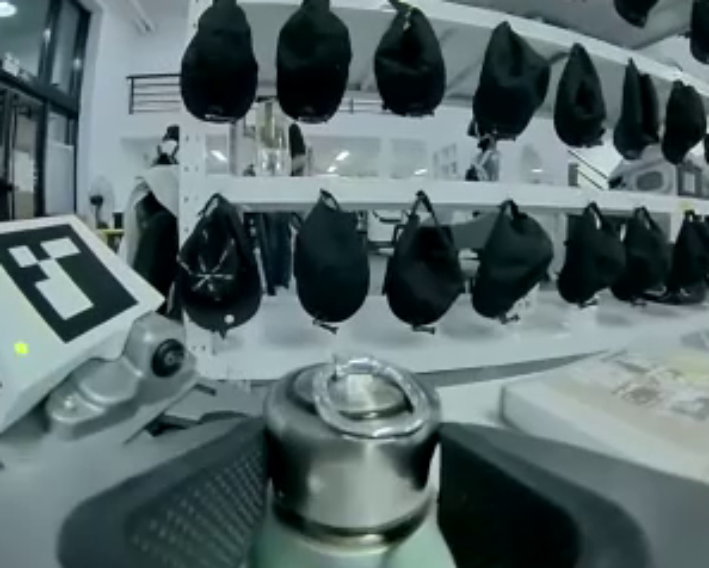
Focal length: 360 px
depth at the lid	9.7 centimeters.
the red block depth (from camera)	Red block not found.
